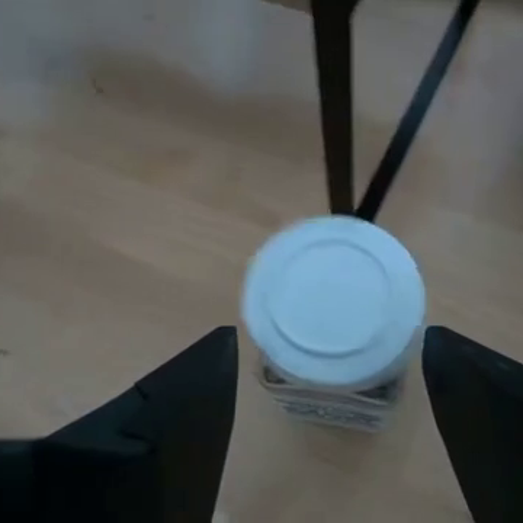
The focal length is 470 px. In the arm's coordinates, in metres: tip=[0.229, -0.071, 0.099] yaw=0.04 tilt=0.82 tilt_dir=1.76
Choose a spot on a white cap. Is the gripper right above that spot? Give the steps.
White cap: pixel (334, 299)
Spot straight below the gripper: (330, 343)
Gap right in the image ≈ 0.002 m
Gap up in the image ≈ 0.009 m
Image right, in the arm's axes = (cos(yaw), sin(yaw)) = (cos(0.04), sin(0.04)) = (0.999, 0.040)
Image up, in the arm's axes = (-sin(yaw), cos(yaw)) = (-0.040, 0.999)
Move = gap right × image right + gap up × image up = 0.002 × (0.999, 0.040) + 0.009 × (-0.040, 0.999) = (0.002, 0.009) m
Target = tip + move = (0.229, -0.071) + (0.002, 0.009) = (0.231, -0.062) m
Distance to move = √(0.002² + 0.009²) = 0.009 m
Lined up (within 0.02 m)? 0.009 < 0.02, so yes
